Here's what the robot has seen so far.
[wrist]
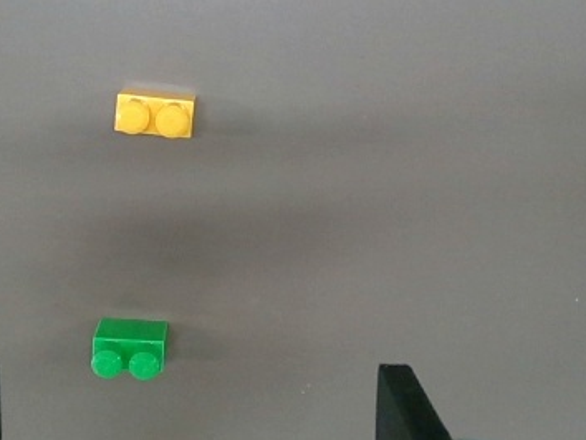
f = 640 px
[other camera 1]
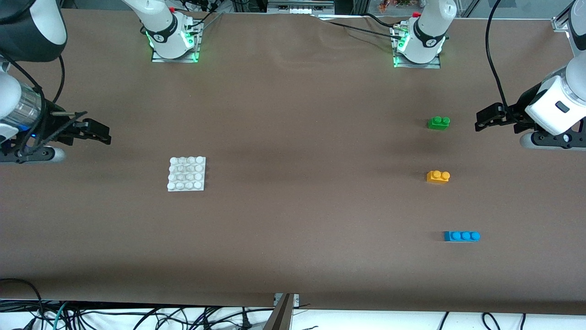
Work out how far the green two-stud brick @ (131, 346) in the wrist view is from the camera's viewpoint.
56.2 cm
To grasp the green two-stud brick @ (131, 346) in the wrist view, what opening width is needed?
6.6 cm
